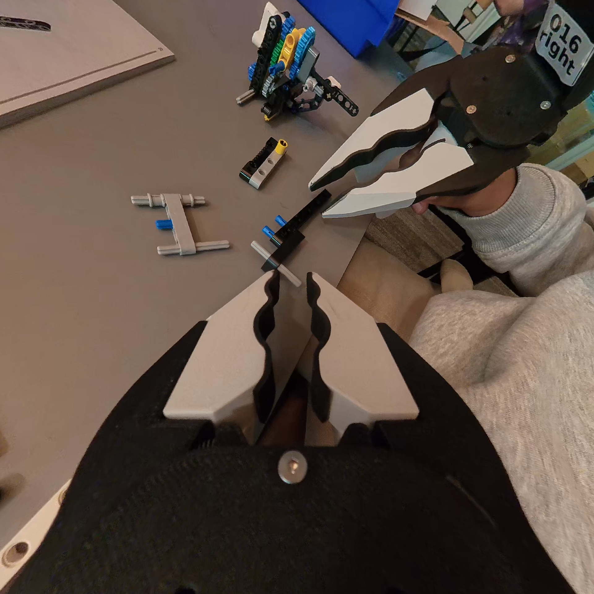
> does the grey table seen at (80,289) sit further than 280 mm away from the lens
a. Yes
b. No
b. No
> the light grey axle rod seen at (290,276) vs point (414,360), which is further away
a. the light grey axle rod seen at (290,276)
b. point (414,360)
a. the light grey axle rod seen at (290,276)
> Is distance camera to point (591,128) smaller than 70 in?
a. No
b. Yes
a. No
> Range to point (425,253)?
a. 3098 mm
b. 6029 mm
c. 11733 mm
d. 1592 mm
d. 1592 mm
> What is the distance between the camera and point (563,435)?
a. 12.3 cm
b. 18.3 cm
a. 12.3 cm
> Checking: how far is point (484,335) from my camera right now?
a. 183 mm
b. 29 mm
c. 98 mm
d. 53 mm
a. 183 mm
